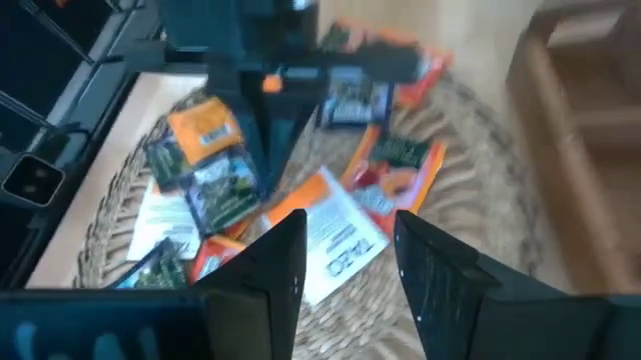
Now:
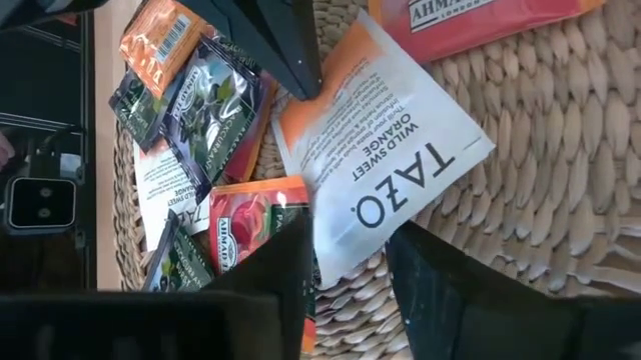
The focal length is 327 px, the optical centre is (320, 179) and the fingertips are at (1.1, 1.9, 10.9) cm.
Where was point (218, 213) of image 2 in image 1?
[210, 253]
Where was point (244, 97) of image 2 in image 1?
[255, 192]
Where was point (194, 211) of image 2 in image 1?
[183, 244]
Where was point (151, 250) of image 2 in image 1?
[131, 259]
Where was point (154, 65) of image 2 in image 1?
[195, 143]
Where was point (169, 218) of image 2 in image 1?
[163, 242]
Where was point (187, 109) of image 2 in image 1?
[211, 181]
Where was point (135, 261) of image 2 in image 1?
[99, 265]
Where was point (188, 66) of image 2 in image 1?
[219, 155]
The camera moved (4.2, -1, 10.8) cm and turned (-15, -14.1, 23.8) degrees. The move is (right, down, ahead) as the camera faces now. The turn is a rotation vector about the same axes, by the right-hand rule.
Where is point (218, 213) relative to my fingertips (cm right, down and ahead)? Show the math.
Match in image 1: (210, 253)
Lens distortion: small
Corrected for the turn = (210, 253) rotated by (15, 14.1, -23.8) degrees = (314, 186)
Disparity in x = 314 - 218 = 96 px
Pixels from centre = 314 - 320 = -6 px
Depth = (focal length * move right - pixels from centre * move ahead) / disparity = (327 * 4.2 - (-6) * 10.8) / 96 = (1373.4 - (-64.8)) / 96 = 1438.2 / 96 = 15.0 cm
Right of the camera = (x - centre x) * depth / focal length = (218 - 320) * 15.0 / 327 = -4.7 cm
Down from the camera = (y - centre y) * depth / focal length = (213 - 179) * 15.0 / 327 = 1.6 cm
From the fingertips = (right, down, depth) - fingertips = (-4.7, 1.6, 15.0) - (1.1, 1.9, 10.9) = (-5.8, -0.3, 4.1) cm
Would closing now pinch that exact spot? no
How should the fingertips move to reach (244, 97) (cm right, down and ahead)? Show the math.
Match in image 1: (255, 192)
Lens distortion: small
Corrected for the turn = (255, 192) rotated by (15, 14.1, -23.8) degrees = (327, 117)
Disparity in x = 327 - 244 = 83 px
Pixels from centre = 327 - 320 = 7 px
Depth = (focal length * move right - pixels from centre * move ahead) / disparity = (327 * 4.2 - 7 * 10.8) / 83 = (1373.4 - 75.6) / 83 = 1297.8 / 83 = 15.6 cm
Right of the camera = (x - centre x) * depth / focal length = (244 - 320) * 15.6 / 327 = -3.6 cm
Down from the camera = (y - centre y) * depth / focal length = (97 - 179) * 15.6 / 327 = -3.9 cm
From the fingertips = (right, down, depth) - fingertips = (-3.6, -3.9, 15.6) - (1.1, 1.9, 10.9) = (-4.7, -5.8, 4.7) cm
Would closing now pinch that exact spot? no
